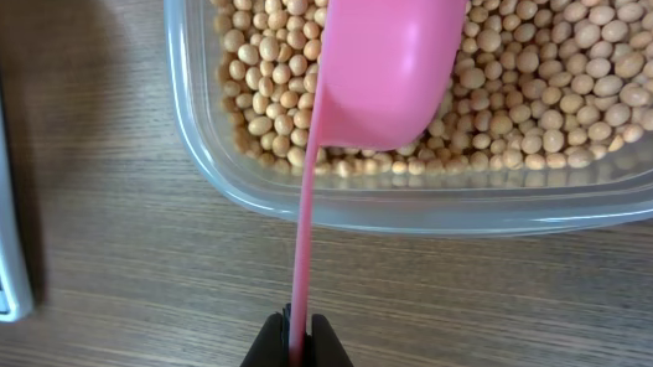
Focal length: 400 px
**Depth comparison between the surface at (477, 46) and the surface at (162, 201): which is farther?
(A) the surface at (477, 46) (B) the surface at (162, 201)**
(B) the surface at (162, 201)

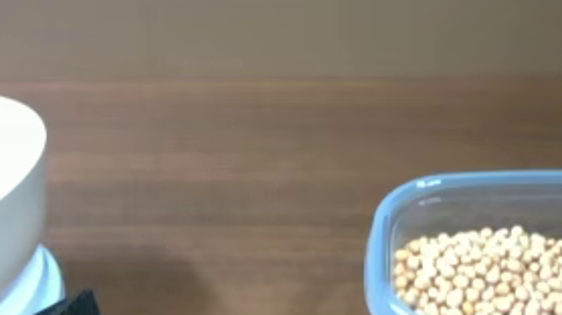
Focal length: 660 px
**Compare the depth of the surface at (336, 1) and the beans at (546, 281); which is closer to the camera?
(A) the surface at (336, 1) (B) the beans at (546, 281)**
(B) the beans at (546, 281)

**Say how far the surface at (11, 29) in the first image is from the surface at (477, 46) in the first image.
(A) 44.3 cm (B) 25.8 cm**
(B) 25.8 cm

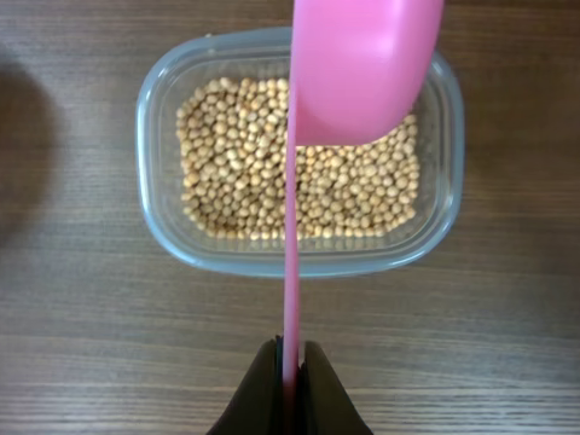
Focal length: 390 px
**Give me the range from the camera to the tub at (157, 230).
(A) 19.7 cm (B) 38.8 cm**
(A) 19.7 cm

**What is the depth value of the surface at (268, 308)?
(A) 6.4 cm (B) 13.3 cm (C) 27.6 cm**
(C) 27.6 cm

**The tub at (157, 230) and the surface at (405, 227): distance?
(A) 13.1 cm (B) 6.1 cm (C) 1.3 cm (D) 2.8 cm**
(A) 13.1 cm

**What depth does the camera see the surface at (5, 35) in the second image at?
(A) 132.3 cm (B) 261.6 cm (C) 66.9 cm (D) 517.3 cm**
(C) 66.9 cm

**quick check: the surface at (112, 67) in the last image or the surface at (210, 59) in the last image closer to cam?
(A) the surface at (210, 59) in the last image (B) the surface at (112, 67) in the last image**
(A) the surface at (210, 59) in the last image

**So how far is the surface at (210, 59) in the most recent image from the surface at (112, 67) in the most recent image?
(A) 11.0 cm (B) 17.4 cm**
(A) 11.0 cm

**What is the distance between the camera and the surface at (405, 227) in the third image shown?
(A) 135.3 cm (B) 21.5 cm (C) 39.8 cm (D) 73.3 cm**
(B) 21.5 cm

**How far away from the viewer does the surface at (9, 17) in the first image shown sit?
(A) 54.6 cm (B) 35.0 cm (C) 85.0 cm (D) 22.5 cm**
(D) 22.5 cm

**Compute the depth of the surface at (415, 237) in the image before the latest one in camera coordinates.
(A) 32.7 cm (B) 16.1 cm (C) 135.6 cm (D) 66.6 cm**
(A) 32.7 cm

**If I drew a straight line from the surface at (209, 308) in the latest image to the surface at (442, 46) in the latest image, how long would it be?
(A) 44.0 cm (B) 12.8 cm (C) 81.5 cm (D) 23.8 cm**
(D) 23.8 cm

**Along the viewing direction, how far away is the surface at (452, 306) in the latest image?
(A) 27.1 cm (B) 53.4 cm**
(A) 27.1 cm

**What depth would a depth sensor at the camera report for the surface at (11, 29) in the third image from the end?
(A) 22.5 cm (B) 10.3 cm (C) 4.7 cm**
(A) 22.5 cm

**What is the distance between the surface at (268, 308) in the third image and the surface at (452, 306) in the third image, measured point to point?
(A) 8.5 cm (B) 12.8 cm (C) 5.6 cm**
(B) 12.8 cm

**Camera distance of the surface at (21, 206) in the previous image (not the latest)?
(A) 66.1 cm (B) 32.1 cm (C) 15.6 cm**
(B) 32.1 cm

